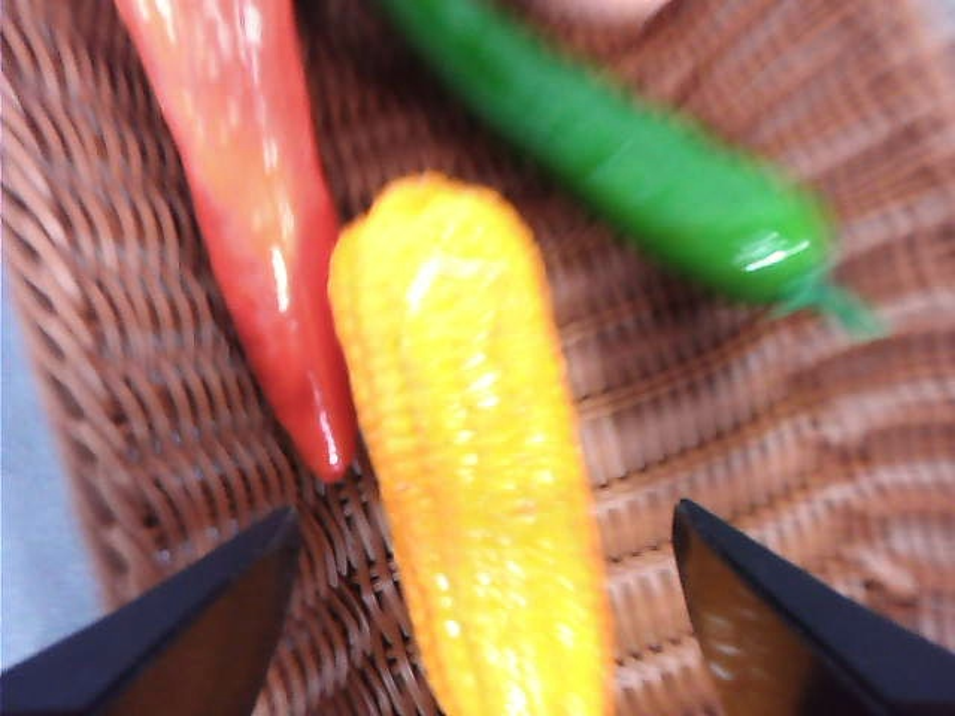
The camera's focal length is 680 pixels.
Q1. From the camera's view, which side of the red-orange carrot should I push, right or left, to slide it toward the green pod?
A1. left

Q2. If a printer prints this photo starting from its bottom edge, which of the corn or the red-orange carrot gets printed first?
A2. the corn

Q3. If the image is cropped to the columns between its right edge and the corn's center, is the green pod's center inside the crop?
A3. yes

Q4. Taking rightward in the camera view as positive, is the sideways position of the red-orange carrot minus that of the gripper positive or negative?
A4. negative

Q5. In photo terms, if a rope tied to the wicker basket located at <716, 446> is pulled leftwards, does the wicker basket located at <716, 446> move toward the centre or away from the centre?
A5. toward the centre

